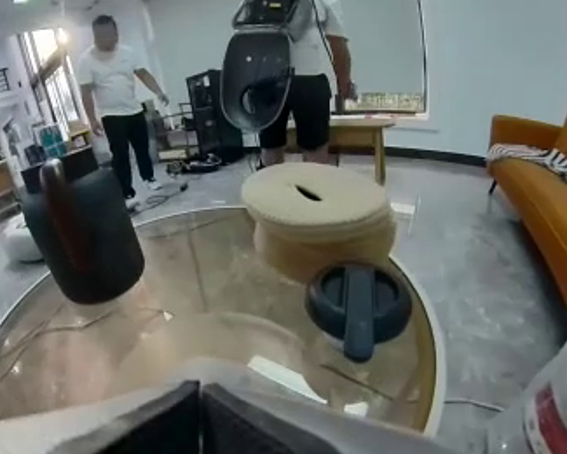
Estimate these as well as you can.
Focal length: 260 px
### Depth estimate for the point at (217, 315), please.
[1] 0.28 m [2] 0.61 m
2

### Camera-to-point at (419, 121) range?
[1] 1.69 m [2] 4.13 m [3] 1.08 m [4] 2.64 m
4

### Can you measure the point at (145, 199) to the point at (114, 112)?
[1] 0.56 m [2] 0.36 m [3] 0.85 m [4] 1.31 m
3

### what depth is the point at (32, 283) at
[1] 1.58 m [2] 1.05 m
2

